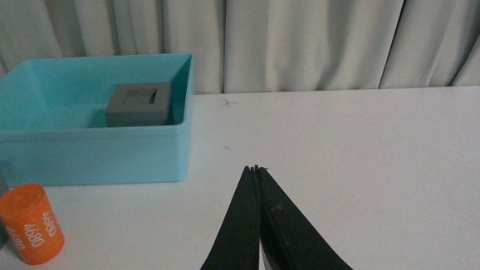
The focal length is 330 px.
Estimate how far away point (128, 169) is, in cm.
45.3
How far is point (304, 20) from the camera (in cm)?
60.2
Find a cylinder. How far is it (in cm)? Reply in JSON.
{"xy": [30, 223], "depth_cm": 33.3}
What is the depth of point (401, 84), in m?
0.68
